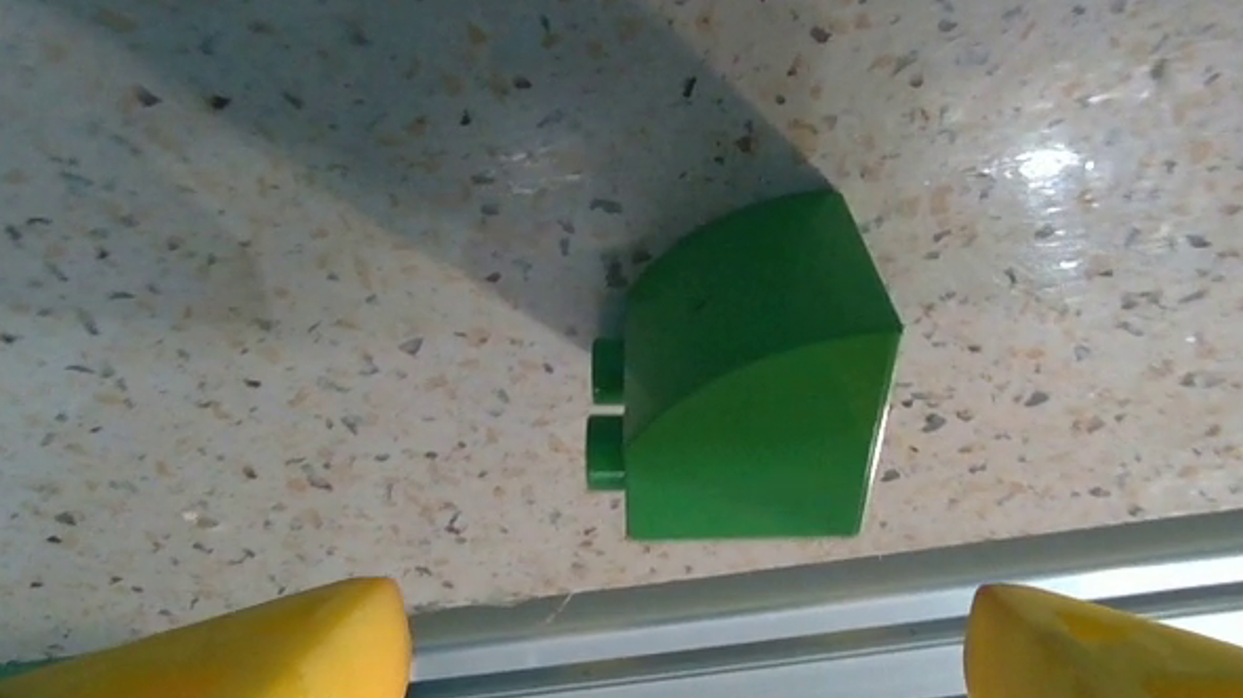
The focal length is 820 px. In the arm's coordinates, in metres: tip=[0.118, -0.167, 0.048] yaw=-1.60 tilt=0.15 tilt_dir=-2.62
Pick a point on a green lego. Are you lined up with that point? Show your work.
Green lego: pixel (747, 373)
Spot straight below the gripper: (678, 562)
Offset right in the picture ≈ 0.007 m
Offset up in the picture ≈ 0.028 m
Picture right, in the arm's axes = (cos(yaw), sin(yaw)) = (cos(-1.60), sin(-1.60)) = (-0.029, -1.000)
Picture up, in the arm's axes = (-sin(yaw), cos(yaw)) = (1.000, -0.029)
Move = offset right × picture right + offset up × picture up = 0.007 × (-0.029, -1.000) + 0.028 × (1.000, -0.029) = (0.028, -0.008) m
New position = tip + move = (0.118, -0.167) + (0.028, -0.008) = (0.146, -0.175) m
Distance to move = √(0.028² + (-0.008)²) = 0.029 m
Lined up (within 0.02 m)? 0.029 ≥ 0.02, so no
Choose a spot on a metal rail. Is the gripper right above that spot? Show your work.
Metal rail: pixel (842, 665)
Spot straight below the gripper: (678, 562)
Offset right in the picture ≈ 0.035 m
Offset up in the picture ≈ -0.070 m
Picture right, in the arm's axes = (cos(yaw), sin(yaw)) = (cos(-1.60), sin(-1.60)) = (-0.029, -1.000)
Picture up, in the arm's axes = (-sin(yaw), cos(yaw)) = (1.000, -0.029)
Move = offset right × picture right + offset up × picture up = 0.035 × (-0.029, -1.000) + (-0.070) × (1.000, -0.029) = (-0.071, -0.033) m
New position = tip + move = (0.118, -0.167) + (-0.071, -0.033) = (0.047, -0.200) m
Distance to move = √((-0.071)² + (-0.033)²) = 0.078 m
Lined up (within 0.02 m)? 0.078 ≥ 0.02, so no
